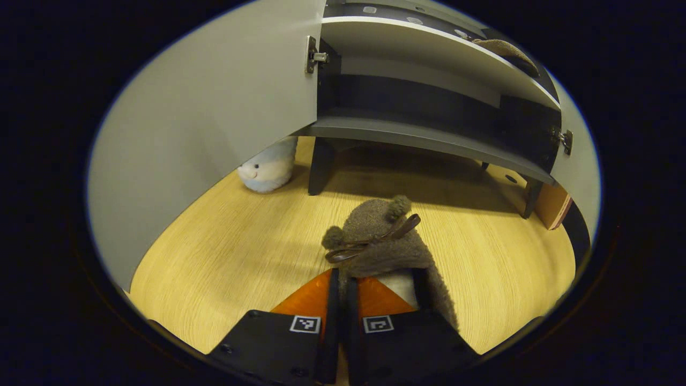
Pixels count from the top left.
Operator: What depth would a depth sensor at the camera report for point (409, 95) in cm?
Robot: about 37.9 cm
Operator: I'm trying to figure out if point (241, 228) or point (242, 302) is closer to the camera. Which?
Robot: point (242, 302)
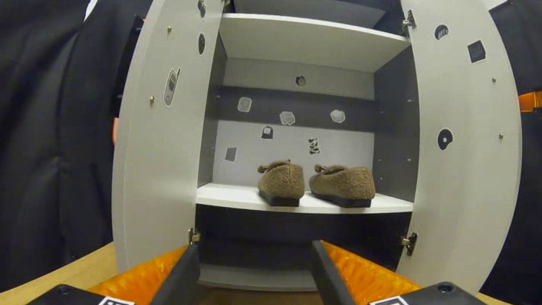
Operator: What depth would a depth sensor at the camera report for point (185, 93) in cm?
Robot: about 36.0 cm
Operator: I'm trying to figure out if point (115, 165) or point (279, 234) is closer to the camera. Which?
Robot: point (115, 165)
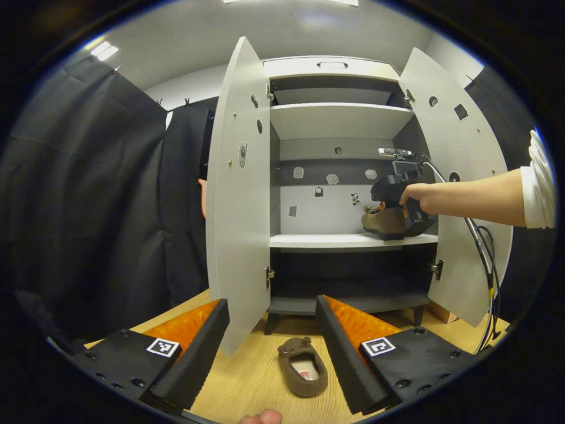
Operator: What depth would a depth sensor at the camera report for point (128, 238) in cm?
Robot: about 69.8 cm
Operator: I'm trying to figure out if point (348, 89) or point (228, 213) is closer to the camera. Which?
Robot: point (228, 213)
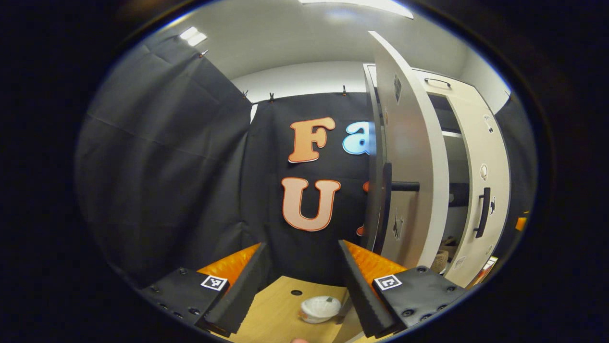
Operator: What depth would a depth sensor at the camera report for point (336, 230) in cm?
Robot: about 73.5 cm
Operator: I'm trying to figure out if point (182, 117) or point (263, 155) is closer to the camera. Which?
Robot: point (182, 117)
